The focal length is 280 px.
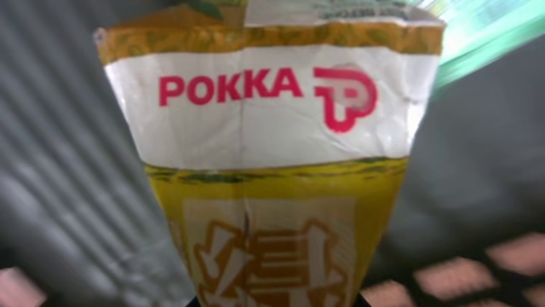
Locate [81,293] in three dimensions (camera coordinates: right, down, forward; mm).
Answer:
(-118, 85, 167)

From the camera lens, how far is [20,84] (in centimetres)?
12.6

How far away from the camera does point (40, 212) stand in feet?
0.492

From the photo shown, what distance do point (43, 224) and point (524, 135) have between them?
255 millimetres

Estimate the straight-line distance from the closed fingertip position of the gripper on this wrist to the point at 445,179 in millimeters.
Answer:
105

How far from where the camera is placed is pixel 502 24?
3.85 inches

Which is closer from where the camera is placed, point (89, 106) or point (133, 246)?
point (89, 106)

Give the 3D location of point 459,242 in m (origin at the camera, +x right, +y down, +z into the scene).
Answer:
(0.096, 0.045, 0.142)

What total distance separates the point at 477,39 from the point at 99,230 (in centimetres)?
20.2

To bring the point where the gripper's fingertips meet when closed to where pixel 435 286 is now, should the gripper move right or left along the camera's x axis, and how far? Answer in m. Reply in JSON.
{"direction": "right", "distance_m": 0.078}

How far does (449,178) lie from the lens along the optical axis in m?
0.143

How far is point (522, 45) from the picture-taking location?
11.9 centimetres

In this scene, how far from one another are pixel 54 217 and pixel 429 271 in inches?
7.97

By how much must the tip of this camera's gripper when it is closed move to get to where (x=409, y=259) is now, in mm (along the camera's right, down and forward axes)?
(74, 23, 52)

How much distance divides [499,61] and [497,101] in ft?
0.060

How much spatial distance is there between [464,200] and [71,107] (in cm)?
20.5

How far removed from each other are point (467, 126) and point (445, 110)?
0.015 meters

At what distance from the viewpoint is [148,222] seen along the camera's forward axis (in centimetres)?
15.4

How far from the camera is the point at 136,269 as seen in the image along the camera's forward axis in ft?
0.545

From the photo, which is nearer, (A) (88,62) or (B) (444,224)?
(A) (88,62)

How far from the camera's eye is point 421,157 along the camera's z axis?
139 millimetres

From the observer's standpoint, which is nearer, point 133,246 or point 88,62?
point 88,62

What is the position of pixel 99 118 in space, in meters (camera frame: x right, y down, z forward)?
(-0.084, -0.017, 0.132)

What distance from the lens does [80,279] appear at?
165 millimetres

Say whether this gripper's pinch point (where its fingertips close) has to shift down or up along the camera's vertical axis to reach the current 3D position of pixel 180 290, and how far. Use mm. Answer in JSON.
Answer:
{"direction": "down", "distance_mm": 51}
